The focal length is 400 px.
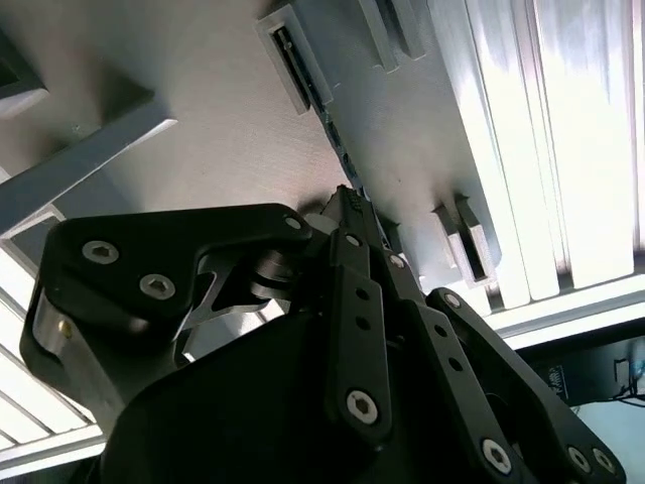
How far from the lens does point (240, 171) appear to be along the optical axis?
19.0cm

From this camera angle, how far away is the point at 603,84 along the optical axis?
16.9 cm

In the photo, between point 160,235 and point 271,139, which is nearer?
point 160,235

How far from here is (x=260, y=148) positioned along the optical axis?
0.602 ft

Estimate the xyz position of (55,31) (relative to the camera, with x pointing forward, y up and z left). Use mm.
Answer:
(161, 84, 108)

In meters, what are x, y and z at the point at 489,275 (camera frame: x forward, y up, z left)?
(0.188, -0.017, -0.079)

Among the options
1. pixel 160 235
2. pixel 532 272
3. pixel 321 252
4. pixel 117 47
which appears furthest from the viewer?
pixel 532 272

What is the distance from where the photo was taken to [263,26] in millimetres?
136

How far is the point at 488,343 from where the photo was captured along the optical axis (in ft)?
0.348

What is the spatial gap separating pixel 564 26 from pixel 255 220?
0.148 m

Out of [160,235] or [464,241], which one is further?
[464,241]

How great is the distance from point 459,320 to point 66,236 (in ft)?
0.324

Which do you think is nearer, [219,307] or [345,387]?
[345,387]

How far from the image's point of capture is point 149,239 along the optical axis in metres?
0.086

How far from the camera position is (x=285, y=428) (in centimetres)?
6.4

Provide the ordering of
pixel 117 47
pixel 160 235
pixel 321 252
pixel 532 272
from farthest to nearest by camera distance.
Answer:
pixel 532 272 > pixel 117 47 > pixel 321 252 > pixel 160 235

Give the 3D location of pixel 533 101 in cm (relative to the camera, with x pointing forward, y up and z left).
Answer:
(17.4, 6.0, -9.3)

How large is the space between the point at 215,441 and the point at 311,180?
0.146 meters

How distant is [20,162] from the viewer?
0.191 m

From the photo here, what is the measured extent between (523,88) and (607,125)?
0.044 m

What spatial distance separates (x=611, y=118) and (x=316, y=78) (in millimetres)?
135

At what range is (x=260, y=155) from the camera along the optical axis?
18.5 cm

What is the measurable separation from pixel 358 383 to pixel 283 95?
135 mm
